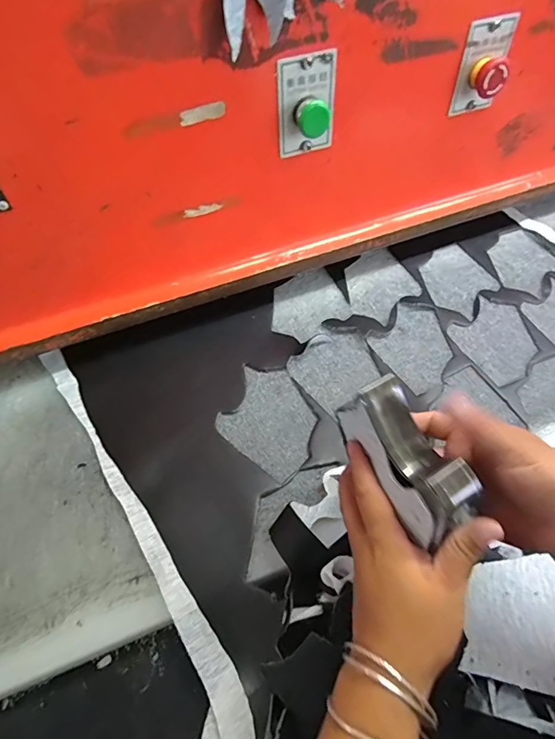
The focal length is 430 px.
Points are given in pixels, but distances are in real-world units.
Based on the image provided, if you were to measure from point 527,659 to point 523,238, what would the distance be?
22.18 inches

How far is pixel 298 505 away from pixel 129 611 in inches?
6.97

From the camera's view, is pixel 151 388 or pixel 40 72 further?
pixel 151 388

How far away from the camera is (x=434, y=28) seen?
41.9 cm

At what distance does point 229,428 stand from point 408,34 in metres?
0.435

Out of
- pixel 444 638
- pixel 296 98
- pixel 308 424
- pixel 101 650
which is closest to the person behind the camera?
pixel 444 638

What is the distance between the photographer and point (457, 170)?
27.45 inches

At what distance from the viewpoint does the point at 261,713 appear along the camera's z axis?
34.1cm

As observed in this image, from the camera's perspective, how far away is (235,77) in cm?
38.6

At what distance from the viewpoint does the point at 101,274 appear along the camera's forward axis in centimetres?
47.7

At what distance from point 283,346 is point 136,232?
0.215 metres

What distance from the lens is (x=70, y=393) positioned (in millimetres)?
516

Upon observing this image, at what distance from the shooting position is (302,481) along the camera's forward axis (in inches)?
17.70

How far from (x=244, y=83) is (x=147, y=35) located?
89 millimetres

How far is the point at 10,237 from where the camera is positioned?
1.347ft

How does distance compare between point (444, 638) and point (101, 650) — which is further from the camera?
point (101, 650)

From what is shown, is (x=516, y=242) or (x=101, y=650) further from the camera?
(x=516, y=242)

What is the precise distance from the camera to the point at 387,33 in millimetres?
402

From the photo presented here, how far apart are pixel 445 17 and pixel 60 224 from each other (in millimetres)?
425

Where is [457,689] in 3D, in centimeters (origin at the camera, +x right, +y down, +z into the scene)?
(14.3, 25.5, 34.2)

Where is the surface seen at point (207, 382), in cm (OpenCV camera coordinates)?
(-8.5, 1.6, 52.3)

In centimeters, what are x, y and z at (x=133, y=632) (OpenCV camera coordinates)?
(-12.5, 22.9, 37.6)

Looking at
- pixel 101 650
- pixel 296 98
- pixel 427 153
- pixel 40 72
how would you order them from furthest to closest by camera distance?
pixel 427 153
pixel 296 98
pixel 101 650
pixel 40 72
